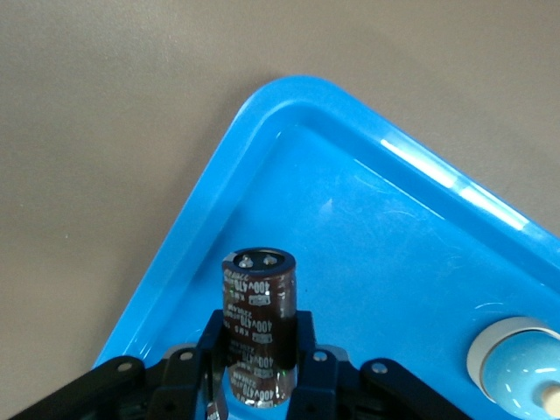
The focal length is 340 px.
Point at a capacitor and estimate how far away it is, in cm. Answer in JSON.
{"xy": [260, 324], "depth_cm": 13.3}
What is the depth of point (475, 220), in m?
0.197
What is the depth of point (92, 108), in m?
0.198
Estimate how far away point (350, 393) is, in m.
0.107
